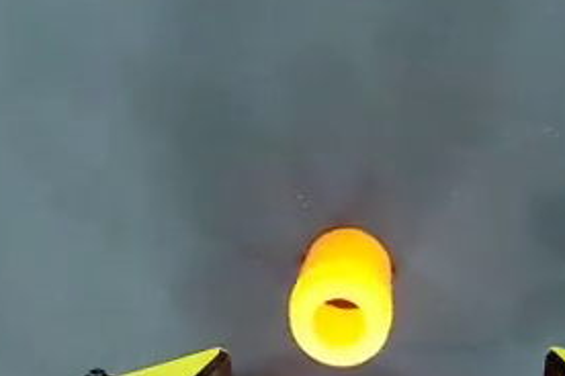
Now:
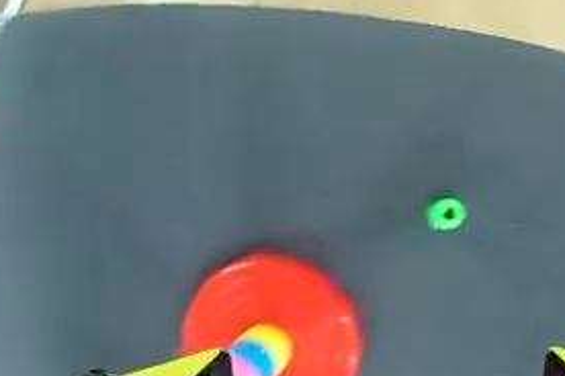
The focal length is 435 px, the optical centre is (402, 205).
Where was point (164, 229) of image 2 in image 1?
[55, 326]
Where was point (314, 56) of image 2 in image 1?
out of view
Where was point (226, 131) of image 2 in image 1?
[137, 102]
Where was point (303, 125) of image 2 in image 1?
[327, 71]
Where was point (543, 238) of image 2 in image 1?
out of view
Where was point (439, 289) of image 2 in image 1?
out of view
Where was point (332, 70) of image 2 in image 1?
out of view
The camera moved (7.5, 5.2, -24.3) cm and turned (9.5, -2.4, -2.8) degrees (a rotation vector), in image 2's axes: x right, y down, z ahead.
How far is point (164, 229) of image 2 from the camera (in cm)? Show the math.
In image 1: (55, 326)
Lens distortion: too large to triangulate
Depth by eye ≈ 39.3 cm
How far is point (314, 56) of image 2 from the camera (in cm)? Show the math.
In image 1: out of view, so can't triangulate
Depth by eye ≈ 40.9 cm
